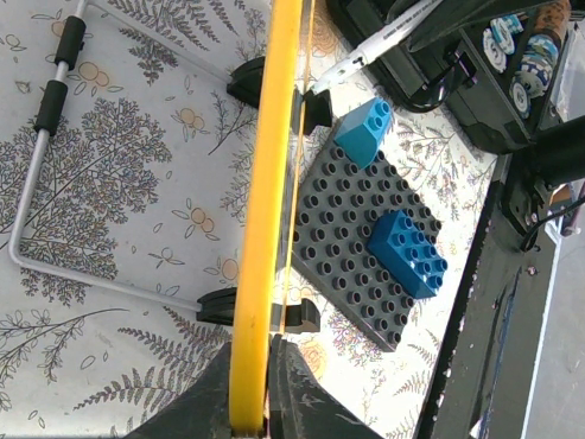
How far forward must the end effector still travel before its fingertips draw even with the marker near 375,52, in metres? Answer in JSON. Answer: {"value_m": 0.160}
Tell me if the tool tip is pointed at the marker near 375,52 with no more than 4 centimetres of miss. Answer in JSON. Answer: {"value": false}
